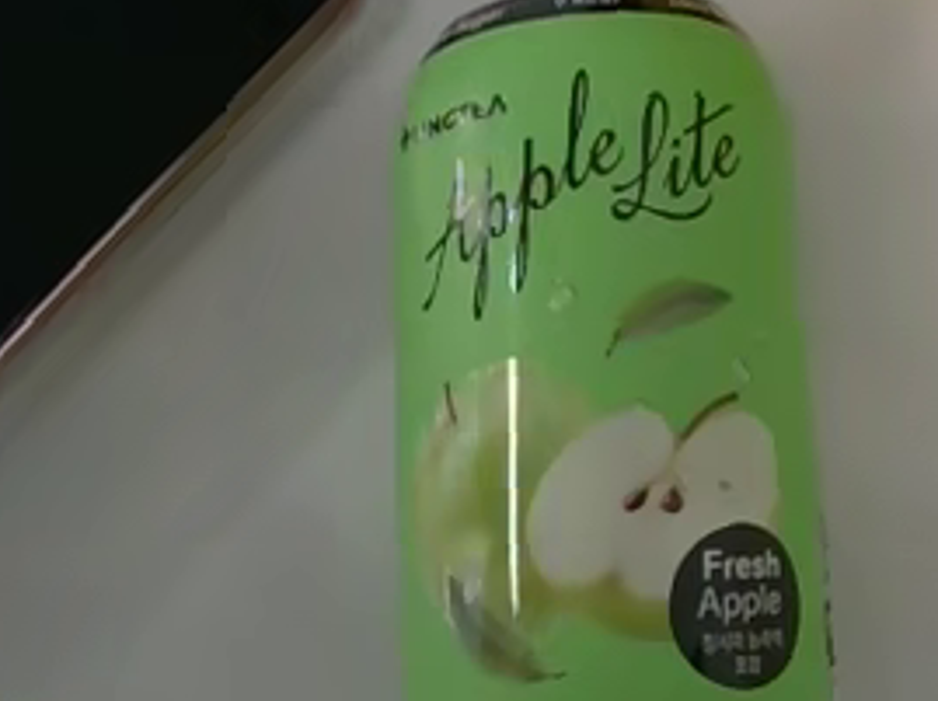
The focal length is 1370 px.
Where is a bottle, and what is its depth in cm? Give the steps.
Location: (611, 601)
Endpoints: (398, 526), (816, 508)
Size in pixels = sqrt((816 - 398)^2 + (526 - 508)^2) = 418 px
Physical size: about 5.9 cm
Depth = focal length * physical size / size in pixels = 1370 * 5.9 / 418 = 19.3 cm
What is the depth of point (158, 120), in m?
0.223
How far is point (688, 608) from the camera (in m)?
0.177
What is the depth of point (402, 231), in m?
0.206
